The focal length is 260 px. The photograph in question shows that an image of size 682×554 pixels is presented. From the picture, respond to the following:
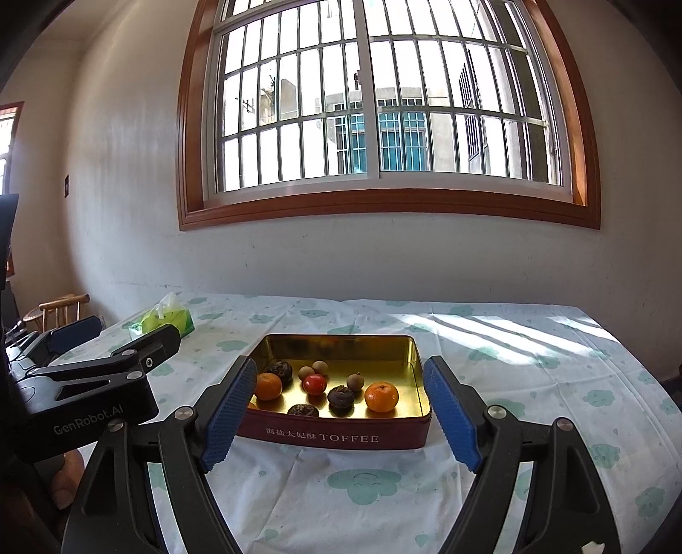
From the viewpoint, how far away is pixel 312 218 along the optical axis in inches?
30.26

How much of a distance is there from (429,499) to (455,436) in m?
0.172

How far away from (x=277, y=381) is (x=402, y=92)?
3.300 ft

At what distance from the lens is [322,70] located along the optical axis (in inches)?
31.12

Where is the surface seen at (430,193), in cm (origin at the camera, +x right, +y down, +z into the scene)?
(24.6, -26.2, 64.7)

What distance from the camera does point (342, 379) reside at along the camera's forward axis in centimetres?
37.2

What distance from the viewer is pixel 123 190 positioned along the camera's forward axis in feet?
3.105

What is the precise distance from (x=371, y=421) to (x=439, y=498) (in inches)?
4.22

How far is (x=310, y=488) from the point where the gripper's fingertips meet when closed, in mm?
172

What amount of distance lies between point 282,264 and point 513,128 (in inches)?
39.33

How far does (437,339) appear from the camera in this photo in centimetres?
46.3

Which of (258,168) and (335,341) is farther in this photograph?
(258,168)

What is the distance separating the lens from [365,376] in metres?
0.376

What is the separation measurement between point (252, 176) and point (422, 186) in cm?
71.1

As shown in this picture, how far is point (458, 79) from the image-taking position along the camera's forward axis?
67.4cm

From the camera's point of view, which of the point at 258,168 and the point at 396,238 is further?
the point at 258,168

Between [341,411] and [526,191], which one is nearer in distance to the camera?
[341,411]

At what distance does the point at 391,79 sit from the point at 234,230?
0.818 m

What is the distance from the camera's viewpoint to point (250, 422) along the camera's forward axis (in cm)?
25.1

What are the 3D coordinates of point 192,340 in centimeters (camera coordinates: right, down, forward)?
(-31.6, 10.7, 49.2)

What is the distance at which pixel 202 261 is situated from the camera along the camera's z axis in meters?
0.933

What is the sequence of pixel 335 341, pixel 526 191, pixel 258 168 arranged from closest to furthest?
pixel 335 341 → pixel 526 191 → pixel 258 168

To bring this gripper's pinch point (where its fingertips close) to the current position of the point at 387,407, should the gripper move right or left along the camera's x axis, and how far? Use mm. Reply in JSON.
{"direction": "right", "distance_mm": 56}

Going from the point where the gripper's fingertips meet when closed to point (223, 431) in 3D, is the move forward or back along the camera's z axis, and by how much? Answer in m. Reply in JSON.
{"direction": "back", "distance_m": 0.054}

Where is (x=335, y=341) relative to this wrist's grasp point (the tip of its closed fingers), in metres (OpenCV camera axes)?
(-0.008, 0.044, 0.276)

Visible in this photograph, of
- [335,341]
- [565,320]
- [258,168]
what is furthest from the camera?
[258,168]

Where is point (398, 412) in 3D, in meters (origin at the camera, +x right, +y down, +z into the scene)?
(0.073, 0.152, 0.297)
